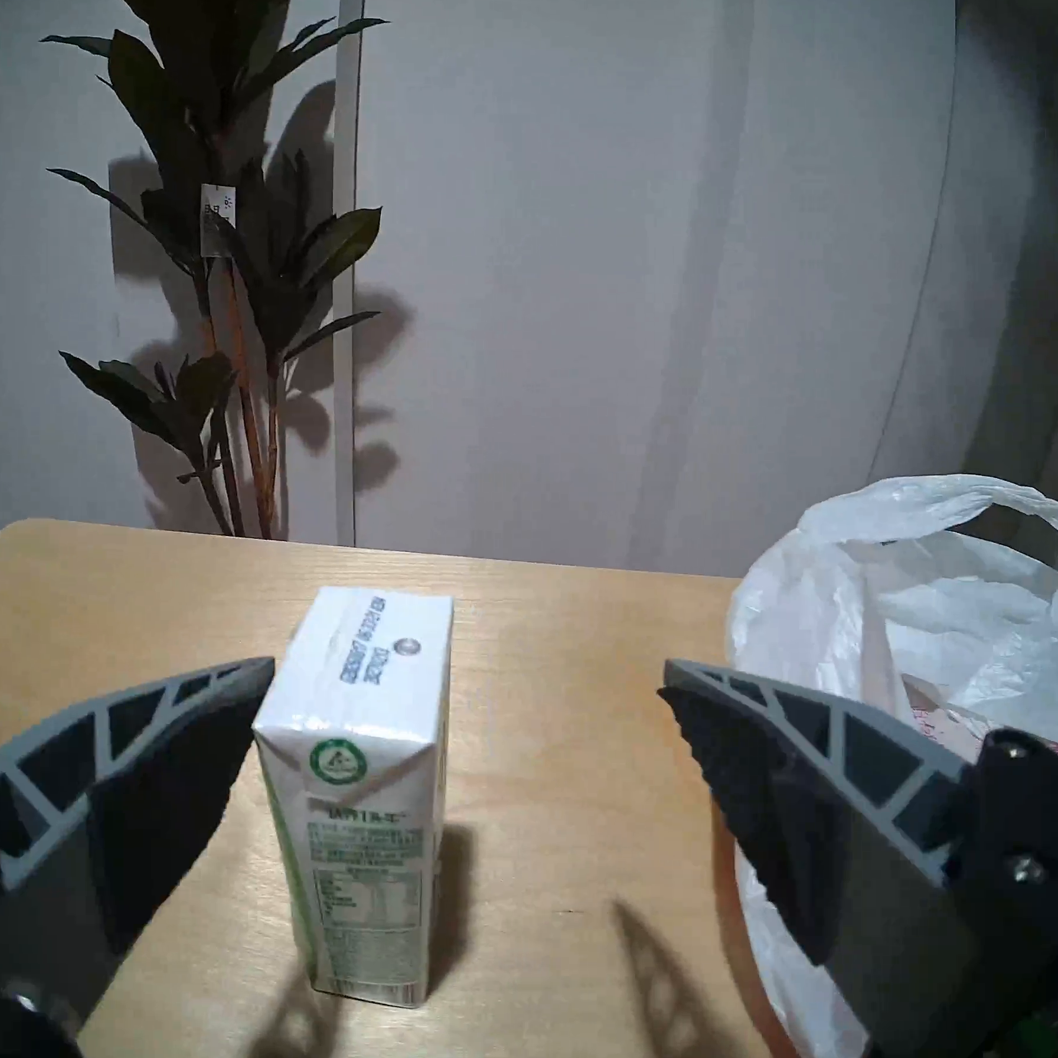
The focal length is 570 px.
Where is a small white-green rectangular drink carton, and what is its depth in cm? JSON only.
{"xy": [349, 728], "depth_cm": 10.4}
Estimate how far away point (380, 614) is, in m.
0.134
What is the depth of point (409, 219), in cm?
130.0
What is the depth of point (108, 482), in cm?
153.0
